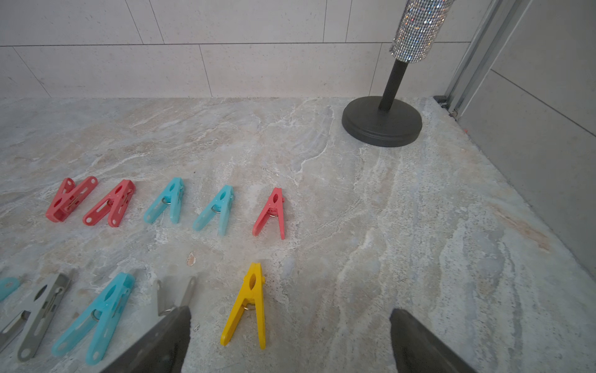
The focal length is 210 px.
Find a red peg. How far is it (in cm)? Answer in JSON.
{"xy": [112, 204], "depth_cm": 21.8}
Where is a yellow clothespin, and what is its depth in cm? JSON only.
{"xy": [251, 290], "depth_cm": 15.9}
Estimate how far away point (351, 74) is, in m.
0.38
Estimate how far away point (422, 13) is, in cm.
19.9
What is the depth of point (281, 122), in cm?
33.1
